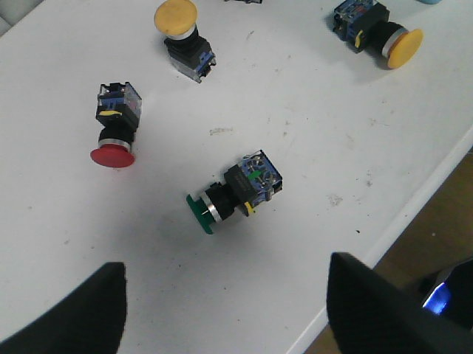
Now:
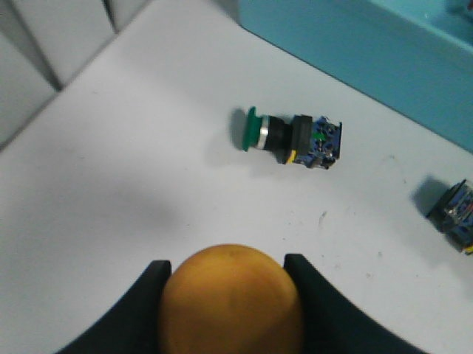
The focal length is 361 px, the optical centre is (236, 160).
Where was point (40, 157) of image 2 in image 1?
out of view
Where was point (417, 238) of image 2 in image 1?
[323, 46]
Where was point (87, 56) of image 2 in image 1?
out of view
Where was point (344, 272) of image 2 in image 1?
[259, 69]
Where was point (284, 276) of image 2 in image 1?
out of view
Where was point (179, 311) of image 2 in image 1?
out of view
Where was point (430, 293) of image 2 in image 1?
[325, 82]
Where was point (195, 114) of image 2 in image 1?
out of view
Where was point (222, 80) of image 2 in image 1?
out of view
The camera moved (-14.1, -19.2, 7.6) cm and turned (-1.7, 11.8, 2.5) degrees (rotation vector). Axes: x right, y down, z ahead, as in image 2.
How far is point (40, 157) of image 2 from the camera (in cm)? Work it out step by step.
Same point in image 1: out of view, so can't triangulate
Depth ≈ 30.9 cm
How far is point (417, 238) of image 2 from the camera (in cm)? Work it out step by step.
Same point in image 1: (323, 46)
Lens distortion: small
With the camera's turn undone = (323, 46) rotated by (1.7, -11.8, -2.5) degrees = (242, 35)
Disparity in y = 35 − 238 = -203 px
Pixels from centre = 35 − 160 = -125 px
Depth = (focal length × move down − pixels from centre × move ahead) ÷ disparity = (361 × (-19.2) − (-125) × 7.6) ÷ (-203) = (-6931.2 − (-950)) ÷ (-203) = -5981.2 ÷ (-203) = 29.5 cm
